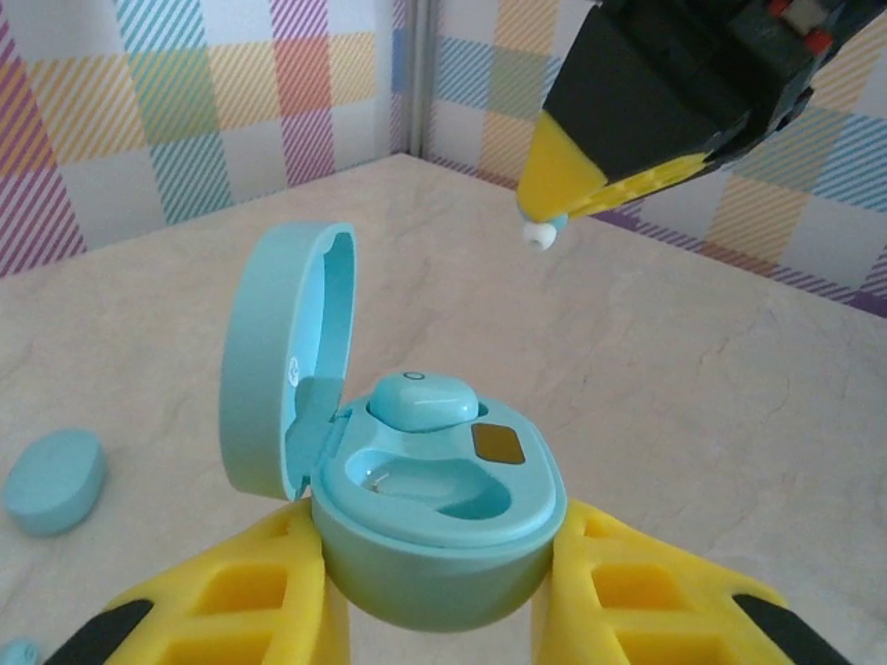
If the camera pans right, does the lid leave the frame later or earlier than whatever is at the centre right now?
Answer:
earlier
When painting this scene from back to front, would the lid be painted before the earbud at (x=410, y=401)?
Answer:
no
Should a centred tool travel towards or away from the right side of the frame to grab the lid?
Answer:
away from
